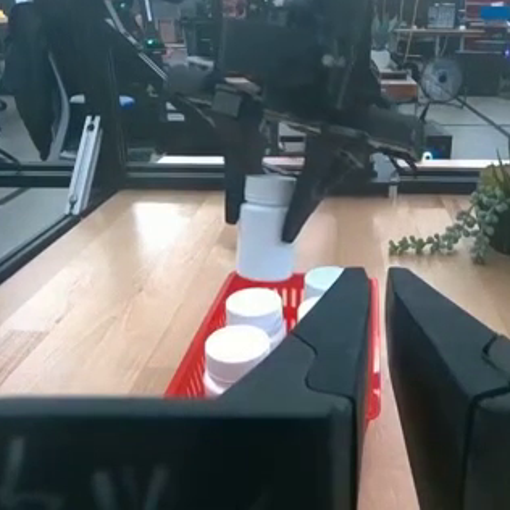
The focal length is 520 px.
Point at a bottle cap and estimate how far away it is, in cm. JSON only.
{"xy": [267, 188], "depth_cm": 35.4}
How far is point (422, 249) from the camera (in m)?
0.574
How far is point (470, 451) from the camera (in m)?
0.060
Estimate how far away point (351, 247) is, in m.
0.579
